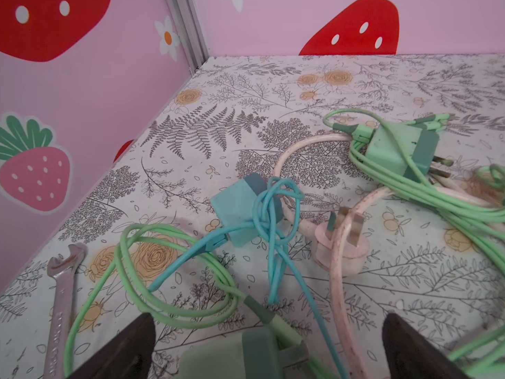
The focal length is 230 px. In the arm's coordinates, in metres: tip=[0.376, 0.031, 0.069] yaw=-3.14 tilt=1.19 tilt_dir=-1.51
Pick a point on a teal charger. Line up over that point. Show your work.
Teal charger: at (232, 203)
Where the gripper would land: (276, 339)
Error right in the picture ≈ -0.033 m
Error up in the picture ≈ 0.089 m
Picture right, in the arm's axes = (cos(yaw), sin(yaw)) = (cos(-3.14), sin(-3.14)) = (-1.000, -0.002)
Picture up, in the arm's axes = (-sin(yaw), cos(yaw)) = (0.002, -1.000)
Move = error right × picture right + error up × picture up = -0.033 × (-1.000, -0.002) + 0.089 × (0.002, -1.000) = (0.033, -0.089) m
Target = tip + move = (0.376, 0.031) + (0.033, -0.089) = (0.409, -0.058) m
Length of the move = √(0.033² + (-0.089)²) = 0.095 m
Lined up before moving (within 0.02 m)? 0.095 ≥ 0.02, so no
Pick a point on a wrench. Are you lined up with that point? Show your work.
Wrench: at (60, 269)
Where the gripper would land: (276, 339)
Error right in the picture ≈ -0.180 m
Error up in the picture ≈ 0.058 m
Picture right, in the arm's axes = (cos(yaw), sin(yaw)) = (cos(-3.14), sin(-3.14)) = (-1.000, -0.002)
Picture up, in the arm's axes = (-sin(yaw), cos(yaw)) = (0.002, -1.000)
Move = error right × picture right + error up × picture up = -0.180 × (-1.000, -0.002) + 0.058 × (0.002, -1.000) = (0.180, -0.058) m
Target = tip + move = (0.376, 0.031) + (0.180, -0.058) = (0.556, -0.027) m
Length of the move = √(0.180² + (-0.058)²) = 0.189 m
Lined up (within 0.02 m)? 0.189 ≥ 0.02, so no
